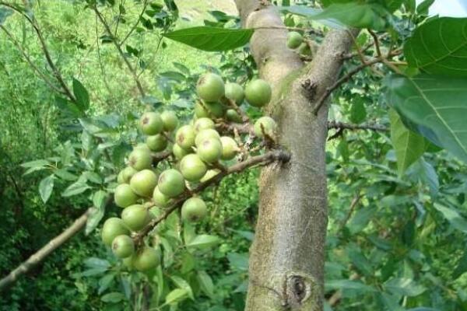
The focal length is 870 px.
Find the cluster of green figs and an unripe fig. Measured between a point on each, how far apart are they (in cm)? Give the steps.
Cluster of green figs: pixel (185, 163), depth ≈ 90.3 cm
Unripe fig: pixel (209, 110), depth ≈ 97.2 cm
Offset in the image plane ≈ 6.4 cm
Depth offset = 97.2 - 90.3 = 6.9 cm
Distance = sqrt(offset in the image plane^2 + depth offset^2) = sqrt(6.4^2 + 6.9^2) = 9.4 cm
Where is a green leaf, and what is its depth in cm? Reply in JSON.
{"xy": [212, 37], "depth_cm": 89.5}
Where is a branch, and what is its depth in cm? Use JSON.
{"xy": [212, 181], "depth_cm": 90.0}
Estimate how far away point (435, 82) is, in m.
0.743
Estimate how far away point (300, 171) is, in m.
0.895
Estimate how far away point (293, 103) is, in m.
0.955
